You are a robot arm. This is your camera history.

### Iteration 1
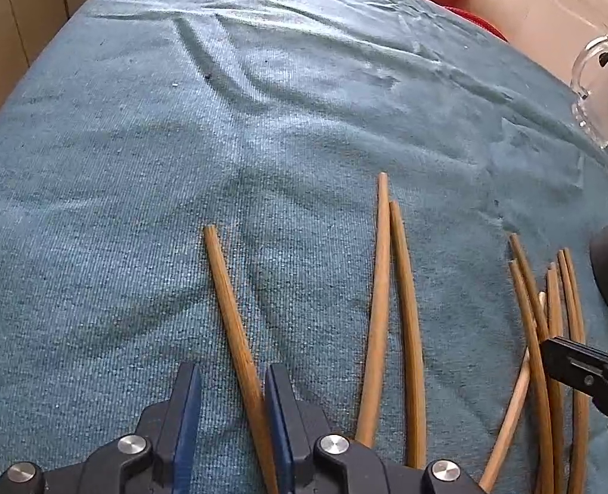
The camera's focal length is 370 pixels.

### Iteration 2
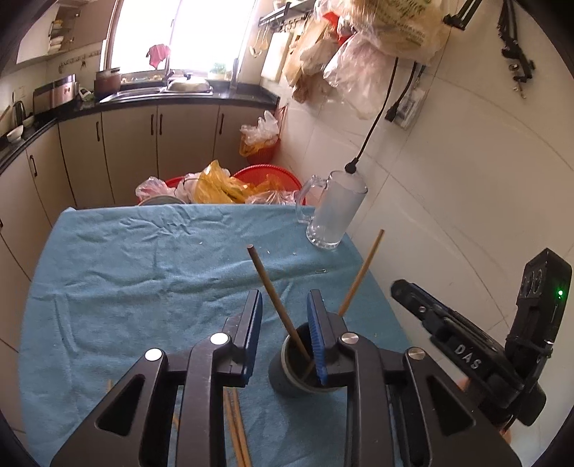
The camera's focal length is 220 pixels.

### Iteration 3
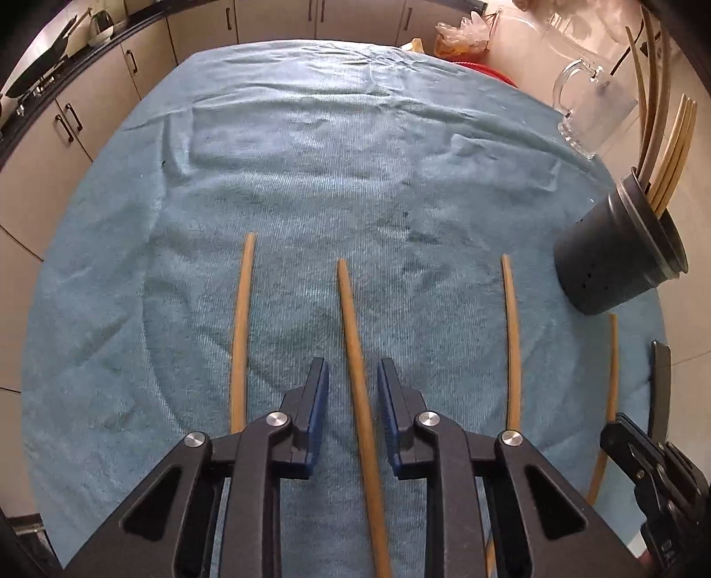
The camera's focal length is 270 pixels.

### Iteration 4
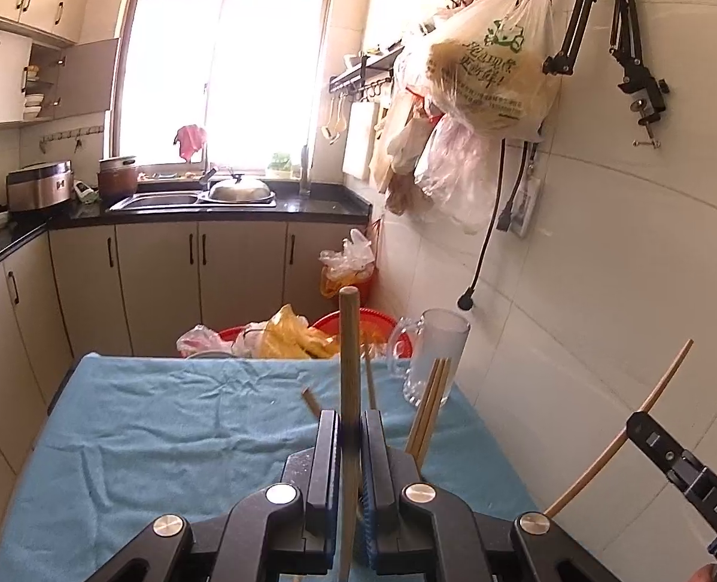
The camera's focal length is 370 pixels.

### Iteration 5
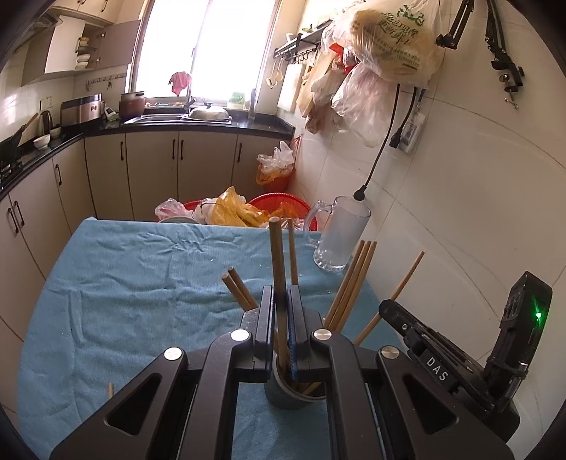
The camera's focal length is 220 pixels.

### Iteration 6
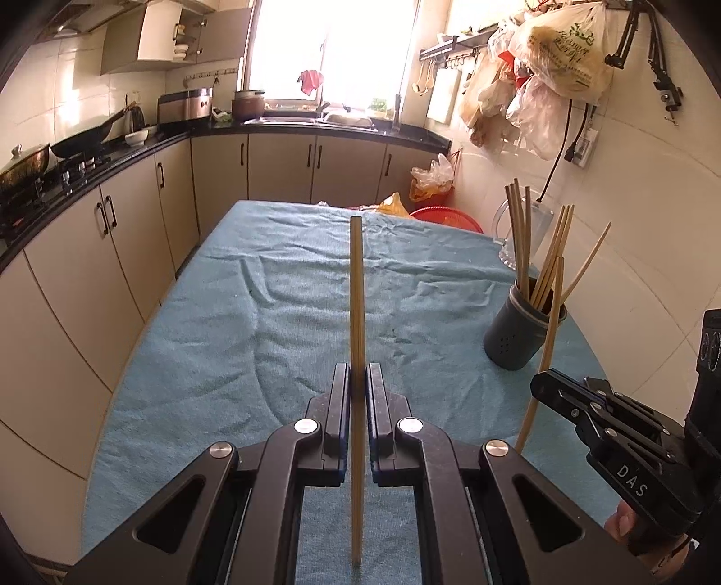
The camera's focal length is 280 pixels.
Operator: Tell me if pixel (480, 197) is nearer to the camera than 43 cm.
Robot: no
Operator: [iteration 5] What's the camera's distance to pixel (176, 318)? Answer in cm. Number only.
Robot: 29.6
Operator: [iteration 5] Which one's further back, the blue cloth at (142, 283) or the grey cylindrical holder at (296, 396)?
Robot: blue cloth
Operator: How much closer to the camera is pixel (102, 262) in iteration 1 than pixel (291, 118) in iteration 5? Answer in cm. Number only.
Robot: 118.7
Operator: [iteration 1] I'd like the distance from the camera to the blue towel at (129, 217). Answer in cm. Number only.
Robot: 14.0
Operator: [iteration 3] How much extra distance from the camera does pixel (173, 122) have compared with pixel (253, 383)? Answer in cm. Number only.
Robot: 5.7
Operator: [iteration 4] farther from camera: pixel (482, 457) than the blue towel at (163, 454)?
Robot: yes
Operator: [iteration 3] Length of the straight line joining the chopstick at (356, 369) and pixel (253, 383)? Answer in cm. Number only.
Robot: 5.1
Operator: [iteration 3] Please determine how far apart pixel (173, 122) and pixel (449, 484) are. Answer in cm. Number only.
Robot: 31.3
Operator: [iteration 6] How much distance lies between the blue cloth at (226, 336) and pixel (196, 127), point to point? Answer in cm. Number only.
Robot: 153.1
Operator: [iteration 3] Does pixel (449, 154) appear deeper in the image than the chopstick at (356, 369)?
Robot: yes
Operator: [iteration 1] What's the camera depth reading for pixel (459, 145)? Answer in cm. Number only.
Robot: 23.5
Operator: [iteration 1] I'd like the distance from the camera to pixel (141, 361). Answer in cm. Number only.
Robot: 11.6
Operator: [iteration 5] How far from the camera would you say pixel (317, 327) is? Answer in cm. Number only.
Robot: 8.7
